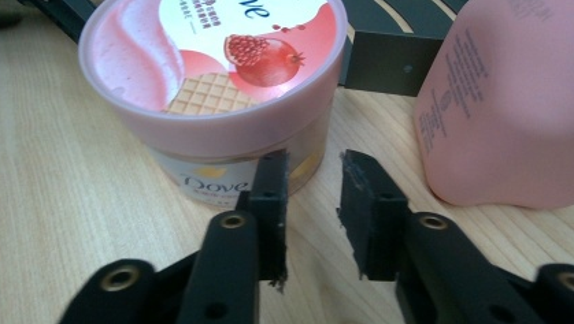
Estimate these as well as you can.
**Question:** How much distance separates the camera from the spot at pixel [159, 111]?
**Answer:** about 9.0 cm

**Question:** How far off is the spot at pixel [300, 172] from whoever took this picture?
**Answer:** about 12.2 cm

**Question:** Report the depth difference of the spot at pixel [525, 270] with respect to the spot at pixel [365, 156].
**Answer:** about 3.4 cm

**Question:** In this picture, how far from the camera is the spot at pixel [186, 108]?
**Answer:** about 9.2 cm

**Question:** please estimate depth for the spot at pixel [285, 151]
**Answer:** about 9.3 cm

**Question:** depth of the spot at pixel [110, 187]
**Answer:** about 15.1 cm

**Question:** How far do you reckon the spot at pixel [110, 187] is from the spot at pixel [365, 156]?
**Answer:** about 12.9 cm

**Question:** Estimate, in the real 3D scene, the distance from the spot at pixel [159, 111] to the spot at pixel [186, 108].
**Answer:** about 0.8 cm

